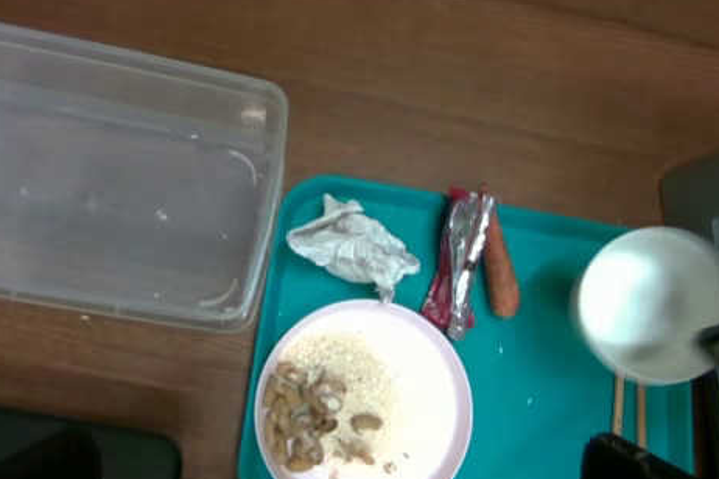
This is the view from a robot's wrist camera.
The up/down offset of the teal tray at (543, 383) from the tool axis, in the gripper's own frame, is 229 mm down.
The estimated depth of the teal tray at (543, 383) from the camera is 473 mm.
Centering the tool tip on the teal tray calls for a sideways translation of 189 mm right.
